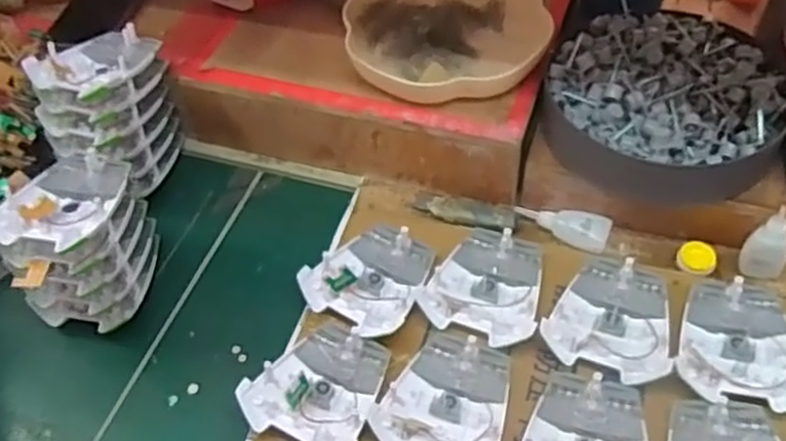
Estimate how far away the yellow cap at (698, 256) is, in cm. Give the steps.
Edges: (675, 258), (717, 258)
Real size ≈ 3.7 cm
Apparent size = 717 − 675 = 42 px
Focal length ≈ 720 px
Distance from the camera = focal length × real size ÷ apparent size = 720 × 3.7 ÷ 42 = 63.4 cm
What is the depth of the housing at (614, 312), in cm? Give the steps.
Edges: (540, 322), (669, 321)
Real size ≈ 10.8 cm
Apparent size = √((669 − 540)² + (322 − 321)²) = 129 px
Distance from the camera = focal length × real size ÷ apparent size = 720 × 10.8 ÷ 129 = 60.3 cm
